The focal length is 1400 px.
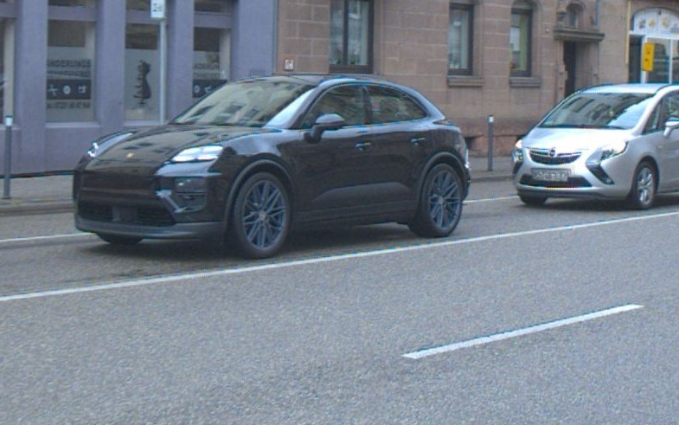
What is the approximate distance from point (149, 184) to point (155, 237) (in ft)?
1.52

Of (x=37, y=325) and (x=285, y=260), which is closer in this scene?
(x=37, y=325)

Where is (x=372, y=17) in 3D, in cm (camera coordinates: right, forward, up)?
(66, 2762, 369)

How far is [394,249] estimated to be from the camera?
1340 centimetres

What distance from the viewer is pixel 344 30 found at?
88.6 ft

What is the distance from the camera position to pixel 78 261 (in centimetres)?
1212

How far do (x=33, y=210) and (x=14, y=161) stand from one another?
2.34 ft

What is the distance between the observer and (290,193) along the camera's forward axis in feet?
41.5

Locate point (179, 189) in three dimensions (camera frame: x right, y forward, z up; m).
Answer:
(-1.38, 12.08, 0.18)

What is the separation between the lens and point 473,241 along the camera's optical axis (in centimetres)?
1435

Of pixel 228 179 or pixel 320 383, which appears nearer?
pixel 320 383

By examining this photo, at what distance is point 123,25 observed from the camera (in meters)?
21.7

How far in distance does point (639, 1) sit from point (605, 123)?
17.9 m

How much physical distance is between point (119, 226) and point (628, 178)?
8.29m

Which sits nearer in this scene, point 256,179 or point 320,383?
point 320,383

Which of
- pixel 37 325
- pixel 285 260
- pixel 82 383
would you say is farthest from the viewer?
pixel 285 260

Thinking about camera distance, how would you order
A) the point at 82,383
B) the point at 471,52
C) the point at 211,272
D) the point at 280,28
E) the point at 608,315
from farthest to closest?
the point at 471,52, the point at 280,28, the point at 211,272, the point at 608,315, the point at 82,383

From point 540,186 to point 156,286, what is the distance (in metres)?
9.06

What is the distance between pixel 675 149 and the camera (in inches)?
767

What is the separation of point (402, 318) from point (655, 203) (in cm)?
1052

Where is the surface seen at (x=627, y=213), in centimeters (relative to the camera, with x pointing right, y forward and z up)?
(369, 1818, 0)

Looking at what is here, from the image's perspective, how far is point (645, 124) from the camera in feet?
62.4

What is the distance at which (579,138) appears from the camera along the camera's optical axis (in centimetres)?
1874
